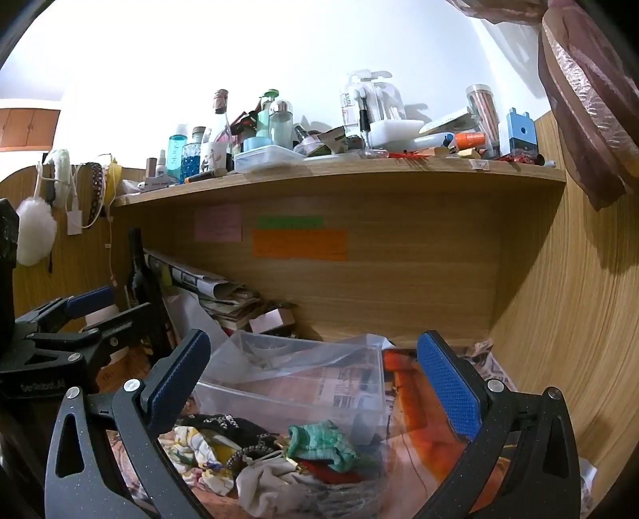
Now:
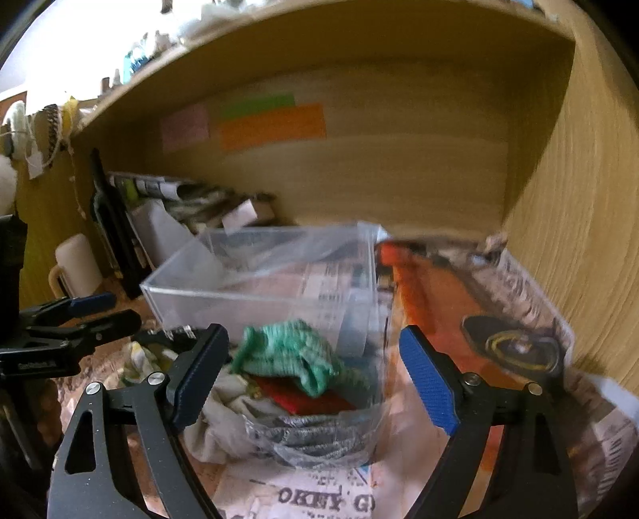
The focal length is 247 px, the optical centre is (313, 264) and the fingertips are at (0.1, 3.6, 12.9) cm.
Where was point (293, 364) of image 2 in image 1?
[330, 452]
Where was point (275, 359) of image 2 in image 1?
[317, 449]
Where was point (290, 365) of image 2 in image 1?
[328, 453]
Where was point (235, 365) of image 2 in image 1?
[289, 453]
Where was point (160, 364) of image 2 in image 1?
[215, 447]
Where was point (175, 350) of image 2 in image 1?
[228, 437]
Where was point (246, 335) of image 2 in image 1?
[294, 433]
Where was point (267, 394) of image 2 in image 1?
[311, 471]
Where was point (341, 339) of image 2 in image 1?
[353, 432]
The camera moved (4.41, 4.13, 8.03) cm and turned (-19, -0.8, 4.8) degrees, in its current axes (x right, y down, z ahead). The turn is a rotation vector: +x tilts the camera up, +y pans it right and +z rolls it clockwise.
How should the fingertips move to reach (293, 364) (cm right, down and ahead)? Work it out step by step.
Same point in image 1: (330, 452)
Lens distortion: too large to triangulate
Depth ≈ 15.4 cm
Right of the camera ≈ -1.3 cm
Down from the camera ≈ 6.6 cm
From the fingertips = (right, down, depth) - fingertips = (-1.3, 6.6, 15.4) - (0.1, 3.6, 12.9) = (-1.4, 3.0, 2.5) cm
Between the fingers? no
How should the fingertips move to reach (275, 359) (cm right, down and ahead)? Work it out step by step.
Same point in image 1: (317, 449)
Lens distortion: too large to triangulate
Depth ≈ 15.6 cm
Right of the camera ≈ -2.5 cm
Down from the camera ≈ 6.4 cm
From the fingertips = (right, down, depth) - fingertips = (-2.5, 6.4, 15.6) - (0.1, 3.6, 12.9) = (-2.6, 2.8, 2.7) cm
Between the fingers? no
